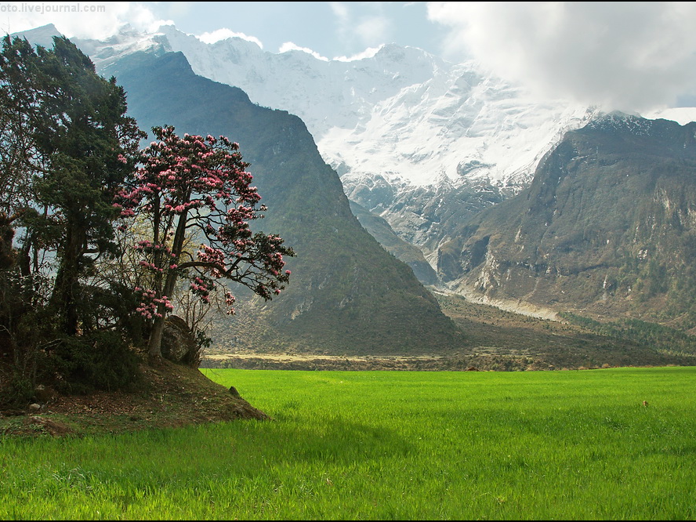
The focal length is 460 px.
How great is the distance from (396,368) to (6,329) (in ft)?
226

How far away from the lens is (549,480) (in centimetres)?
795

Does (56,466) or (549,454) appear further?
(549,454)

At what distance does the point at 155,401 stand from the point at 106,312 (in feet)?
11.0

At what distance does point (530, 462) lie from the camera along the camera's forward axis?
9.18 metres

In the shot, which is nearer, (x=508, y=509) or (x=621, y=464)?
(x=508, y=509)

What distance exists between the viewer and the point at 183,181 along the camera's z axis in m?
14.5

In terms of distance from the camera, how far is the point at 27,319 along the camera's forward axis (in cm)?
1244

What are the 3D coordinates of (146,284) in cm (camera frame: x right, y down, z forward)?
(-730, 87, 1681)

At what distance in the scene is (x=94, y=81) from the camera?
16268mm

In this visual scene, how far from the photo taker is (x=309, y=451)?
9618 millimetres

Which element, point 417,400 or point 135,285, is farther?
point 417,400

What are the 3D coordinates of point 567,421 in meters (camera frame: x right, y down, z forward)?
(6.93, 5.07, 14.67)

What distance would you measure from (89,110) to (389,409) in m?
15.0

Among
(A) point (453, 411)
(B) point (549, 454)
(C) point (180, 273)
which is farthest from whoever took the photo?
(A) point (453, 411)

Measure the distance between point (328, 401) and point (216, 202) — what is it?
397 inches

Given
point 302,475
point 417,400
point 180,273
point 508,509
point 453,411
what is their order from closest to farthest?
point 508,509, point 302,475, point 180,273, point 453,411, point 417,400

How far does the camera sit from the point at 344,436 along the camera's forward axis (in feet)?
37.1

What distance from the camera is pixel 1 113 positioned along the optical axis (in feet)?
43.6

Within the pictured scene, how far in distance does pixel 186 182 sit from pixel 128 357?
18.1ft

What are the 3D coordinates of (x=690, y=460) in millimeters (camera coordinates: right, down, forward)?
(7011, 4089, 9502)

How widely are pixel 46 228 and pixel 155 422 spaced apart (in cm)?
606

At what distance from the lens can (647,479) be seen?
7.97 metres
